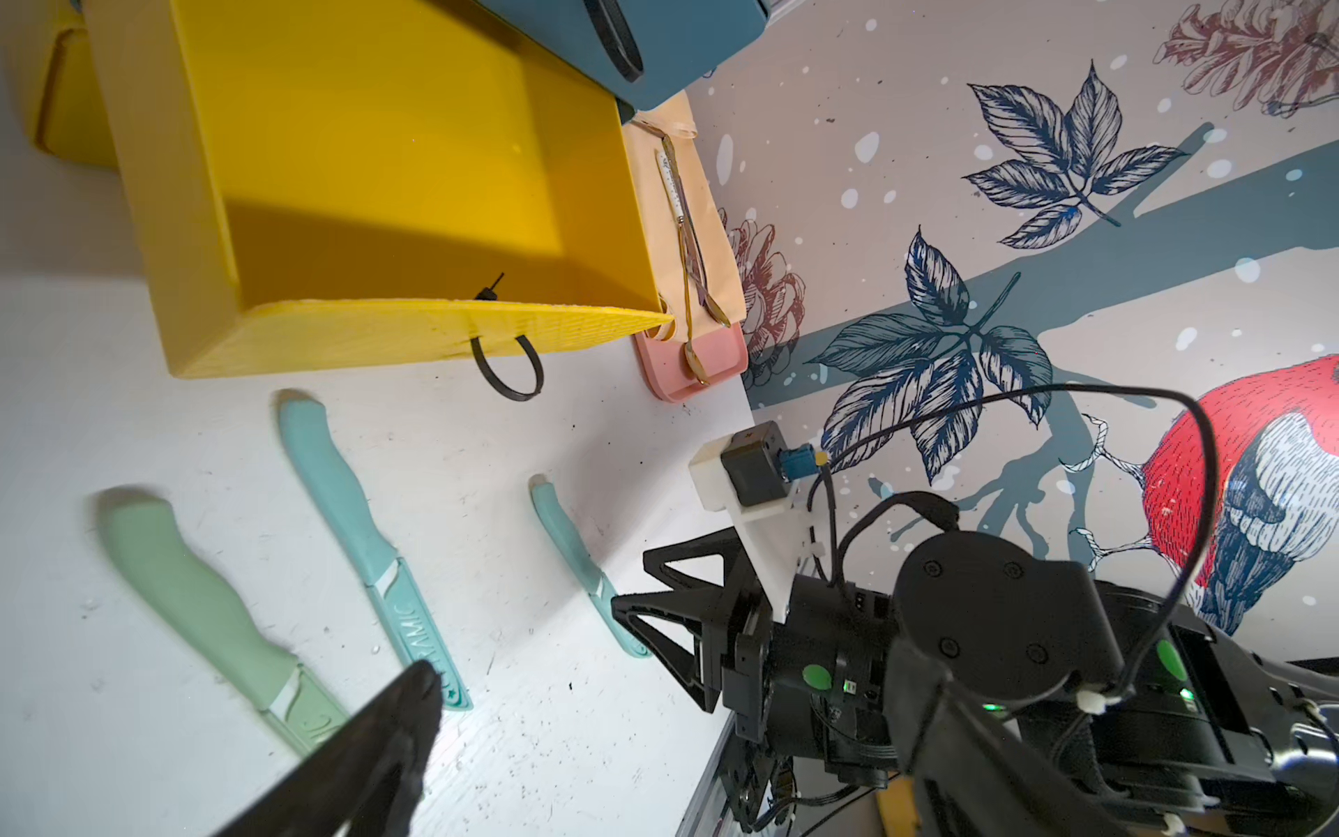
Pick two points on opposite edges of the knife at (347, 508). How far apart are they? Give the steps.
Actual size: about 16.9 cm
Opposite edges: (285, 392), (454, 709)
Apparent size = sqrt((454 - 285)^2 + (709 - 392)^2) = 359 px
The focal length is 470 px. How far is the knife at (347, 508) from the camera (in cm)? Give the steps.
Depth = focal length * actual size / apparent size = 470 * 16.9 / 359 = 22.1 cm
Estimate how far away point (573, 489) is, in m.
0.357
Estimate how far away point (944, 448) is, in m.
0.669
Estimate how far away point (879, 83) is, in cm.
60.9
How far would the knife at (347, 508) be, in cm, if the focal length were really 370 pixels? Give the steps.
Depth = focal length * actual size / apparent size = 370 * 16.9 / 359 = 17.4 cm
